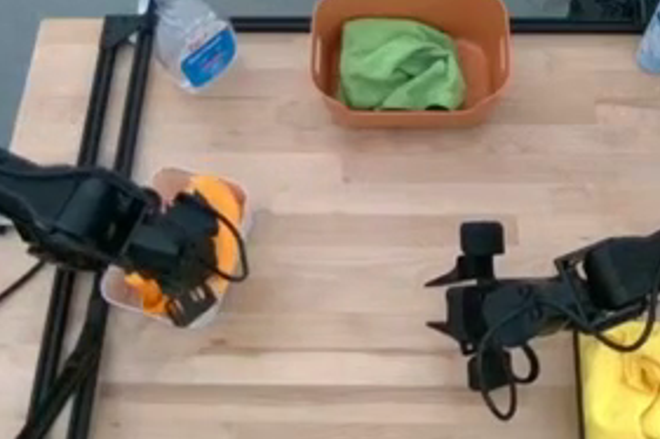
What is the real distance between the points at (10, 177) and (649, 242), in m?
0.624
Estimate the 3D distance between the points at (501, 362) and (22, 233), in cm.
58.7
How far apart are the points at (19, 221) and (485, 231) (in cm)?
54.2
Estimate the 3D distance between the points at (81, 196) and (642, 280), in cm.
55.5
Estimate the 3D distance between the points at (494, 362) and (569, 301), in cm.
14.8
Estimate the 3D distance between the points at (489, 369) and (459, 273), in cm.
11.0
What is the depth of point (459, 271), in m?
0.857
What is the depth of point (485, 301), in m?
0.796
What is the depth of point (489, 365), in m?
0.825
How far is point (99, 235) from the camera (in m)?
0.745
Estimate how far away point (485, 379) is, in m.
0.823
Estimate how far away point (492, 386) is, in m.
0.823
